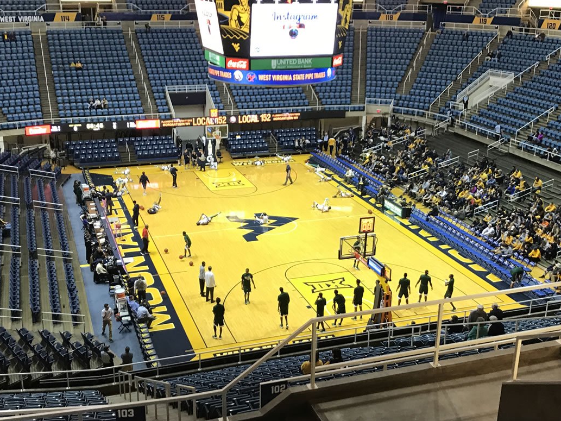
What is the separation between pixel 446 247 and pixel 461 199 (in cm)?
362

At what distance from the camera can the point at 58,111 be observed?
35.4 m

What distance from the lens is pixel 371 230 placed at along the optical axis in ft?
76.9

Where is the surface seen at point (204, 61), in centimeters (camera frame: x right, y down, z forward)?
(-475, -928, 4065)

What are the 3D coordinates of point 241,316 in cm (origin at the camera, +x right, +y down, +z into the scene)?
(-116, 315, 1905)

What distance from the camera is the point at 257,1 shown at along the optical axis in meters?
18.2

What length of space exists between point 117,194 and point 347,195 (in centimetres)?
1079

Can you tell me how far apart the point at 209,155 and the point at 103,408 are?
29.5 m

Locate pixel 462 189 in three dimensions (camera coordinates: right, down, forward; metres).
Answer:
(7.96, -0.92, 28.47)

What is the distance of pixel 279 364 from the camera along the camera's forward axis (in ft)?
45.1

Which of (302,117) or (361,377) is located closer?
(361,377)

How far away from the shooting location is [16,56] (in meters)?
37.4

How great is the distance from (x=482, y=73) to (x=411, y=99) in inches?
169

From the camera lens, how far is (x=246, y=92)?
40.0 metres

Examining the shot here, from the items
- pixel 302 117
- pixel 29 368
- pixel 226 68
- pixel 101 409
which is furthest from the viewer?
pixel 302 117

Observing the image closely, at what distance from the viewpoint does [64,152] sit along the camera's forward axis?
3505 cm

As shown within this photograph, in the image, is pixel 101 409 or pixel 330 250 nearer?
pixel 101 409

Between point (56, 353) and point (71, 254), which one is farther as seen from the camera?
point (71, 254)

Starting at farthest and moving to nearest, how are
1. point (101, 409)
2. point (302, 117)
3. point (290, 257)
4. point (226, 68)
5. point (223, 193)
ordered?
point (302, 117) → point (223, 193) → point (290, 257) → point (226, 68) → point (101, 409)

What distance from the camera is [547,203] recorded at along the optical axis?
26.0 m

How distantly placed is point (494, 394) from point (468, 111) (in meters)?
30.6

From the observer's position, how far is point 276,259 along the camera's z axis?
75.7 feet

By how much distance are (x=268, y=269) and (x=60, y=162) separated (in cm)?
1702
